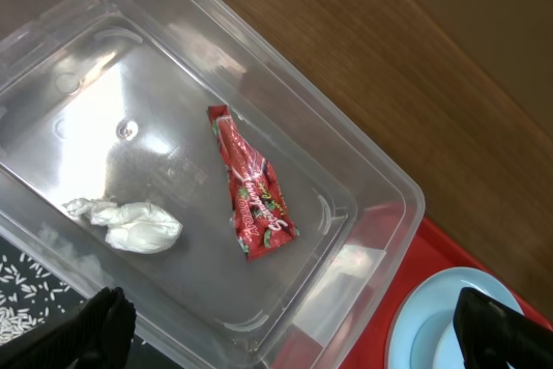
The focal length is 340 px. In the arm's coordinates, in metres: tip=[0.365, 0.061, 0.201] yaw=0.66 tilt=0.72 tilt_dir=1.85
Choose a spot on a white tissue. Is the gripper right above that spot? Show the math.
White tissue: pixel (143, 227)
Going straight down, the gripper lands at: (217, 272)
Offset right in the picture ≈ -0.058 m
Offset up in the picture ≈ 0.034 m
Picture right, in the arm's axes = (cos(yaw), sin(yaw)) = (cos(0.66), sin(0.66)) = (0.790, 0.613)
Picture up, in the arm's axes = (-sin(yaw), cos(yaw)) = (-0.613, 0.790)
Move = offset right × picture right + offset up × picture up = -0.058 × (0.790, 0.613) + 0.034 × (-0.613, 0.790) = (-0.067, -0.009) m
Target = tip + move = (0.365, 0.061) + (-0.067, -0.009) = (0.298, 0.052) m
Length of the move = √((-0.067)² + (-0.009)²) = 0.068 m
Lined up (within 0.02 m)? 0.068 ≥ 0.02, so no
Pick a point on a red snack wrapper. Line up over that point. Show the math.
Red snack wrapper: pixel (265, 226)
Going straight down, the gripper lands at: (217, 272)
Offset right in the picture ≈ 0.038 m
Offset up in the picture ≈ 0.040 m
Picture right, in the arm's axes = (cos(yaw), sin(yaw)) = (cos(0.66), sin(0.66)) = (0.790, 0.613)
Picture up, in the arm's axes = (-sin(yaw), cos(yaw)) = (-0.613, 0.790)
Move = offset right × picture right + offset up × picture up = 0.038 × (0.790, 0.613) + 0.040 × (-0.613, 0.790) = (0.006, 0.055) m
Target = tip + move = (0.365, 0.061) + (0.006, 0.055) = (0.371, 0.116) m
Length of the move = √(0.006² + 0.055²) = 0.055 m
Lined up to begin with (within 0.02 m)? 0.055 ≥ 0.02, so no
